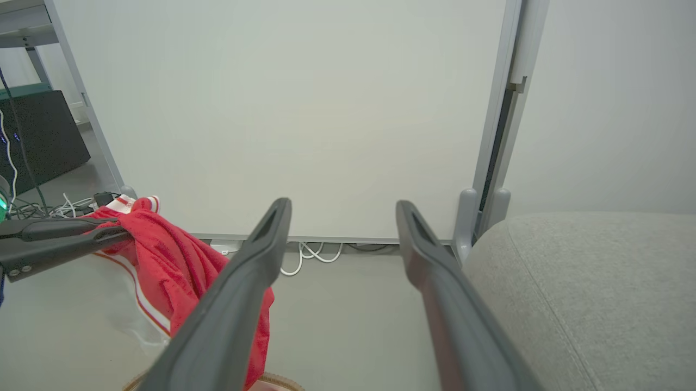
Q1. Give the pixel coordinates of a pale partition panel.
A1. <299, 108>

